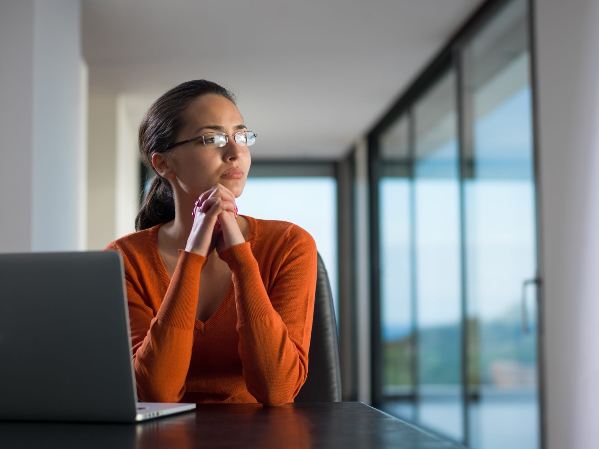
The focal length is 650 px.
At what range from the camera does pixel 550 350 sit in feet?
8.00

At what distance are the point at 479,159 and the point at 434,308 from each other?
128 centimetres

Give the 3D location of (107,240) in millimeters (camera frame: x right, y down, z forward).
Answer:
(-1428, 117, 4859)

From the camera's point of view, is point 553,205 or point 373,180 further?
point 373,180

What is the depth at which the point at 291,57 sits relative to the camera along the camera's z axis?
4125 millimetres

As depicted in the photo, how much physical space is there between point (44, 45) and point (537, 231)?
2054 millimetres

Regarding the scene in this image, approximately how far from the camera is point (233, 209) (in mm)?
1372

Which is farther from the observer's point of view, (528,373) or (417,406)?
(417,406)

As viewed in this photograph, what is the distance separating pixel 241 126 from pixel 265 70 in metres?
2.94

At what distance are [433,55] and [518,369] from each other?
6.89 ft

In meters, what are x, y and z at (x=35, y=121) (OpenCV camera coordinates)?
(-0.96, -0.37, 2.39)

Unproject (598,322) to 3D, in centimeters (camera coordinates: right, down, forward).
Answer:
(94, 31, 205)

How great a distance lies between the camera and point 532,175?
2648 mm

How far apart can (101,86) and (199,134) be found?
11.3 feet

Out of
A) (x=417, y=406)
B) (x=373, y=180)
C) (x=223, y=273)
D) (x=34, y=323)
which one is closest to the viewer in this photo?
(x=34, y=323)

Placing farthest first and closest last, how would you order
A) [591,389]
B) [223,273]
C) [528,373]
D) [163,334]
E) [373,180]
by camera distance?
1. [373,180]
2. [528,373]
3. [591,389]
4. [223,273]
5. [163,334]

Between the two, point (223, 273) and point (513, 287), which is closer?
point (223, 273)

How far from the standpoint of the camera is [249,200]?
23.3 feet

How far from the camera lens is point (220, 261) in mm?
1510

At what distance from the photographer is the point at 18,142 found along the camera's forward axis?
235 cm

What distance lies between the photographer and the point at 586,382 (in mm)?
2143

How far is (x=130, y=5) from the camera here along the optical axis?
10.9ft

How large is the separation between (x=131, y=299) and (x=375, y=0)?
2360 mm
